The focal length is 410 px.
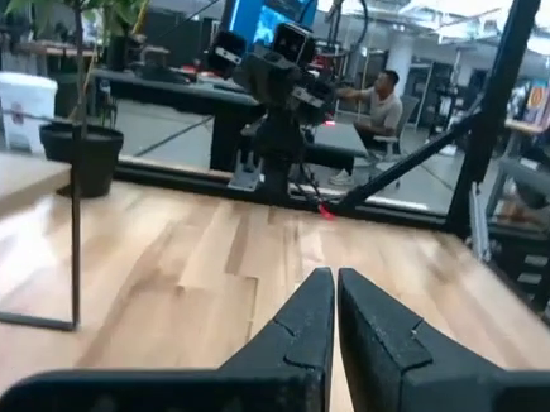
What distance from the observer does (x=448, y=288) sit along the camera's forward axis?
0.556 m

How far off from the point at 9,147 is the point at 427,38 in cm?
410.3

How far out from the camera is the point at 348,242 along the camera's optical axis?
0.662m

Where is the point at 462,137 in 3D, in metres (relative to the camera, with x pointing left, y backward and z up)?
(-0.342, -0.729, 0.126)

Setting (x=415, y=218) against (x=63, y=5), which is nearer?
(x=63, y=5)

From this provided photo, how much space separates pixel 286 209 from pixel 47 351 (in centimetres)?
48.8

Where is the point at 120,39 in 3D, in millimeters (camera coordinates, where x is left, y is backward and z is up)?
(423, -1158, 458)

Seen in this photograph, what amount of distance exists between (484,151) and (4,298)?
0.745 metres

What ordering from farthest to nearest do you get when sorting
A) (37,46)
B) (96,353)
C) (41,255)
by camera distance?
(37,46) → (41,255) → (96,353)

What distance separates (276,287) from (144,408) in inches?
18.18

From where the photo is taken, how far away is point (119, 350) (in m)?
0.351

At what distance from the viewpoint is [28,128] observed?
12.094 ft

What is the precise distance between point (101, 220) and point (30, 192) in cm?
33.0

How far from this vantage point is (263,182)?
78.4 centimetres

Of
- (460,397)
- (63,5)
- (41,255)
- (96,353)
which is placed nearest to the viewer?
(460,397)

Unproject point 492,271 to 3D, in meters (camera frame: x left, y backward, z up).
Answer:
(-0.353, -0.640, -0.105)

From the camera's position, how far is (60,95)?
11.635 ft

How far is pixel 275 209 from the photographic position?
0.757m

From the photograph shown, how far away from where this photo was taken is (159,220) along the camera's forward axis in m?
0.623

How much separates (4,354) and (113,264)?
163mm

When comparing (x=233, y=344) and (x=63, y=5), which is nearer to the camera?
(x=233, y=344)

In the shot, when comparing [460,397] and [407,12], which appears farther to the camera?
[407,12]

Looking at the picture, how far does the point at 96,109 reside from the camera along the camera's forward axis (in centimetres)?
127.0
